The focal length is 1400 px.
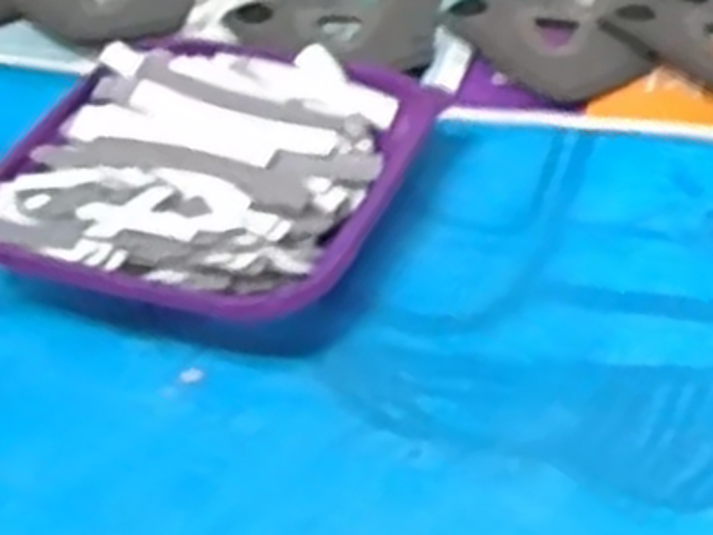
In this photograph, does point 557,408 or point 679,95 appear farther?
point 679,95

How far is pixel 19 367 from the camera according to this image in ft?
1.98

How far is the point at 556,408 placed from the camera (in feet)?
1.87

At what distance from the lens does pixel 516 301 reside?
617mm

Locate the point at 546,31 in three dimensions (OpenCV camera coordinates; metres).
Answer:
(0.106, -0.132, 0.769)

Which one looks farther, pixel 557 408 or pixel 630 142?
pixel 630 142

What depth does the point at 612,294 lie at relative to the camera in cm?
61.3

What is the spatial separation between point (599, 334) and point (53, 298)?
0.24 m

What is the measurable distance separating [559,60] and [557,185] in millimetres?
107

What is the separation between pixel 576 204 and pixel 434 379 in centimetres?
12.9

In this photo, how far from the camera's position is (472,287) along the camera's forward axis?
62.5 centimetres

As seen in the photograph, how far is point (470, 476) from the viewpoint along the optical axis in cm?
54.8

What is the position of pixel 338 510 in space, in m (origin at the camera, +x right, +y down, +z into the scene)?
(-0.006, 0.093, 0.542)

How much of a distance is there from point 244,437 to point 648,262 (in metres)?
0.20

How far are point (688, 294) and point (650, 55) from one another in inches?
7.32

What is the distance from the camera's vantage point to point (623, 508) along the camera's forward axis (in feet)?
1.72

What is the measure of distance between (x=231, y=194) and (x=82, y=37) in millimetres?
214

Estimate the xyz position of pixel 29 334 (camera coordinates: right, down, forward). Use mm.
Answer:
(-141, 29, 620)

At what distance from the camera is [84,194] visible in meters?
0.64

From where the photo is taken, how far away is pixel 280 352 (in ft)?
1.95
